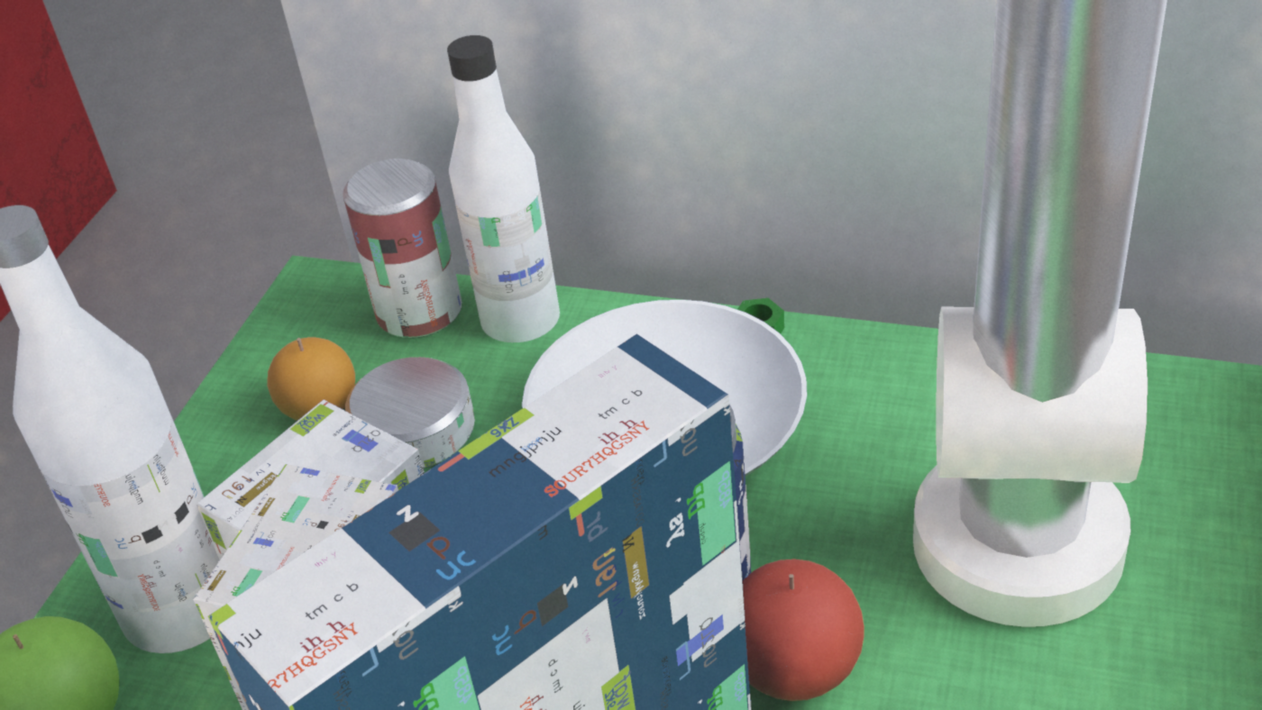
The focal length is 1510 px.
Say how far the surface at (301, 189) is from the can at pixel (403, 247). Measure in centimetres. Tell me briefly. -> Estimated: 164.8 centimetres.
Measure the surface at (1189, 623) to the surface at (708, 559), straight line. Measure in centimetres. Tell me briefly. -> Approximately 36.1 centimetres.
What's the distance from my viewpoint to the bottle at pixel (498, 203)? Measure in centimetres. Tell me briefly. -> Depth: 103.3 centimetres.
